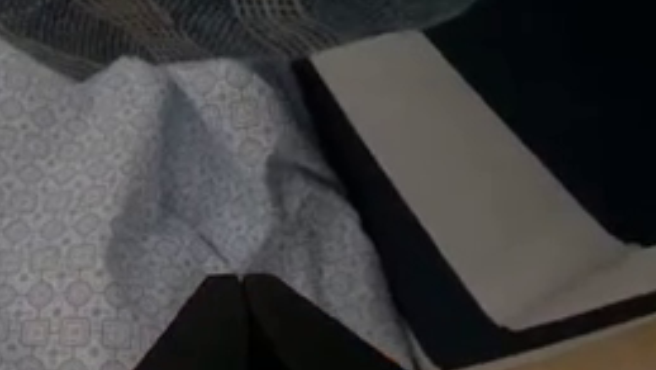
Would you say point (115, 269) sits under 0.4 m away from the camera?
yes
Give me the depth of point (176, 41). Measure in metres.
approximately 0.089 m
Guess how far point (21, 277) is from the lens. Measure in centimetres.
approximately 21.5 cm
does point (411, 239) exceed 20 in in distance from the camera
no
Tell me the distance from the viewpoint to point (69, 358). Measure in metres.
approximately 0.203 m
